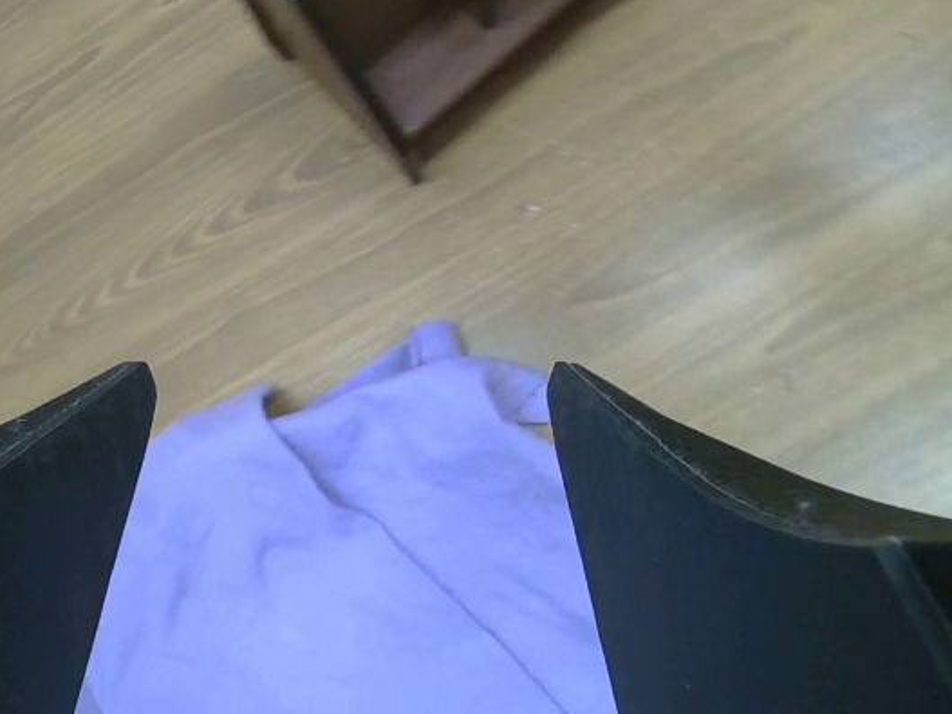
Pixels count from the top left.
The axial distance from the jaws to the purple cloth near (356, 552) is 4.2 cm.
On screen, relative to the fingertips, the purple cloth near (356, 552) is lower.
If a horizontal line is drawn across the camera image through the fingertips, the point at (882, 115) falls above it.
